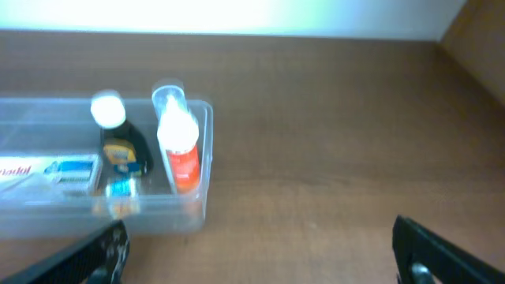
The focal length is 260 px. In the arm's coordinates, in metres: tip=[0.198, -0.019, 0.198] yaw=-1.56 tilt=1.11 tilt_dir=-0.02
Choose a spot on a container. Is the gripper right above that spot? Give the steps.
Container: at (48, 125)
Where the gripper would land: below the picture
Offset right in the picture: about -0.237 m
Offset up in the picture: about 0.173 m
Picture right, in the arm's axes = (cos(yaw), sin(yaw)) = (cos(-1.56), sin(-1.56)) = (0.011, -1.000)
Picture up, in the arm's axes = (-sin(yaw), cos(yaw)) = (1.000, 0.011)
Move = offset right * picture right + offset up * picture up = -0.237 * (0.011, -1.000) + 0.173 * (1.000, 0.011) = (0.170, 0.239) m
Goal = tip + move = (0.198, -0.019) + (0.170, 0.239) = (0.368, 0.220) m
Distance to move = sqrt(0.170^2 + 0.239^2) = 0.293 m
Lined up (within 0.02 m)? 0.293 >= 0.02, so no
